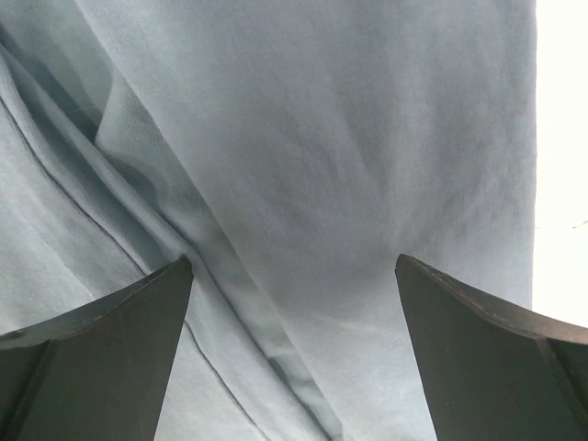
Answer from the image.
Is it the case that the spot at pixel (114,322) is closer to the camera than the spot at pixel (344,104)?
Yes

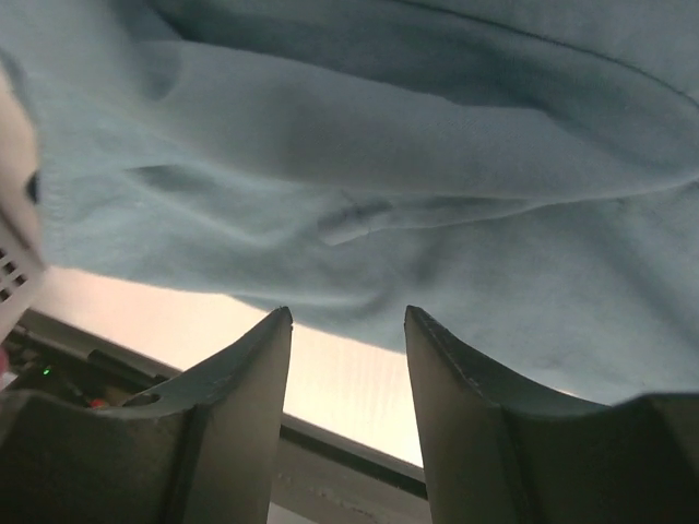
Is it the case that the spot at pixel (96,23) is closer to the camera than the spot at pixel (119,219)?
Yes

